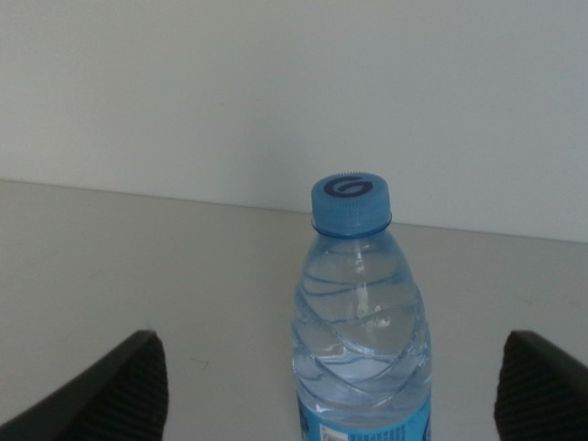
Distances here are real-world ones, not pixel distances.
Q: Determine the distance from point (168, 308) to point (188, 424).
A: 12.5 cm.
Q: Point (169, 424) — depth?
A: 33.4 cm.
Q: Which one is closer up, point (174, 135) or point (391, 284)?
A: Point (391, 284).
Q: Distance of point (174, 135) relative to point (5, 248)?
A: 20.5 cm.
Q: Nearer to camera: point (325, 147), or point (188, 424)?
A: Point (188, 424).
Q: I'm trying to tell which is farther from the camera, point (5, 248) or point (168, 308).
A: Point (5, 248).
Q: how far is it point (169, 424) to point (325, 147)
A: 26.2 cm.
